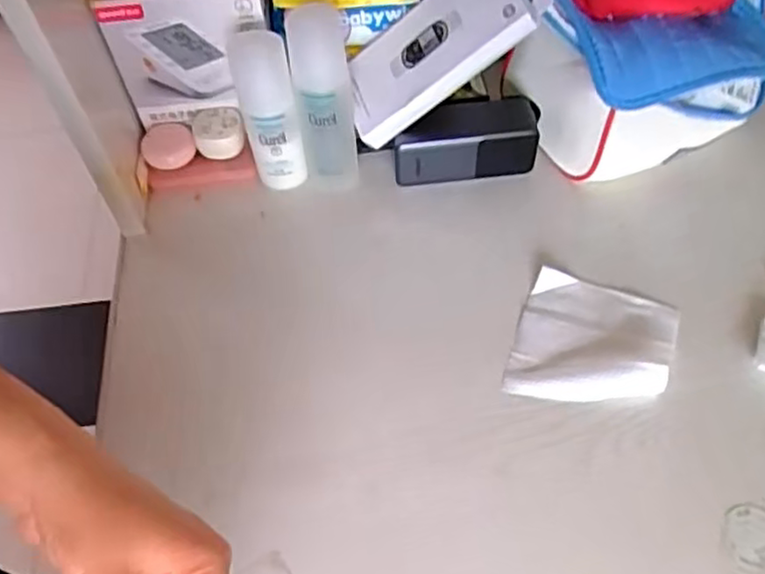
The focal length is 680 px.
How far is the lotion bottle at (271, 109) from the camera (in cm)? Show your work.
Edges: (250, 29), (283, 190)
True size ~ 14.1 cm
Size in the image = sqrt((283 - 250)**2 + (190 - 29)**2) = 164 px
Depth = focal length * true size / size in the image = 680 * 14.1 / 164 = 58.5 cm
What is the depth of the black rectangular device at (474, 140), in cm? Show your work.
Edges: (392, 148), (538, 132)
True size ~ 13.6 cm
Size in the image = sqrt((538 - 392)**2 + (148 - 132)**2) = 147 px
Depth = focal length * true size / size in the image = 680 * 13.6 / 147 = 62.9 cm
